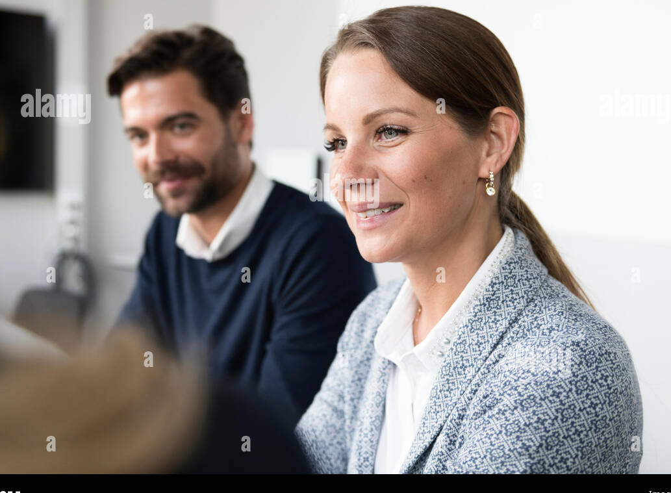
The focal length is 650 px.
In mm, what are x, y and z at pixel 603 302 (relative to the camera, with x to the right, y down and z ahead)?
(458, 95, 1105)

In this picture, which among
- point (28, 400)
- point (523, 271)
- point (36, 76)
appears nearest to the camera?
point (28, 400)

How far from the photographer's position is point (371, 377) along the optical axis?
693mm

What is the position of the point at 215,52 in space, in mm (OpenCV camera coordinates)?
(-219, -357, 1182)

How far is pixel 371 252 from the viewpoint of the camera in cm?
66

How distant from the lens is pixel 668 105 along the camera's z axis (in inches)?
39.0

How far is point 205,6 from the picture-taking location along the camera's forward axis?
2268 mm

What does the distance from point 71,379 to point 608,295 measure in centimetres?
100

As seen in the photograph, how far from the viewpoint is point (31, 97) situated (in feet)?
7.24

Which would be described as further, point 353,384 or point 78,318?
point 78,318

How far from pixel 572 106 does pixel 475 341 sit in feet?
2.06

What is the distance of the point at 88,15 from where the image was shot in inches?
84.6

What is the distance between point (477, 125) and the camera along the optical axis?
0.63 m

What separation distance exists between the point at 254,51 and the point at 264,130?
250 millimetres

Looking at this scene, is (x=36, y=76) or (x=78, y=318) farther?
(x=36, y=76)

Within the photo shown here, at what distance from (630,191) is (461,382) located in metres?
0.65

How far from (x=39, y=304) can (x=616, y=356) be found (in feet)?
5.41

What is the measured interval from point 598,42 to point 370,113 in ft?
2.01

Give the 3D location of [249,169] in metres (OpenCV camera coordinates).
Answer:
(-0.15, -0.14, 1.15)

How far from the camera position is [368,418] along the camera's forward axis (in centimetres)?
66

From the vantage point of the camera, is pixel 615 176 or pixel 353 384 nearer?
pixel 353 384

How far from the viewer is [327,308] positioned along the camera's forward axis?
0.97 m

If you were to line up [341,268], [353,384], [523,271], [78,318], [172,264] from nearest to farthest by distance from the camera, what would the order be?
1. [523,271]
2. [353,384]
3. [341,268]
4. [172,264]
5. [78,318]
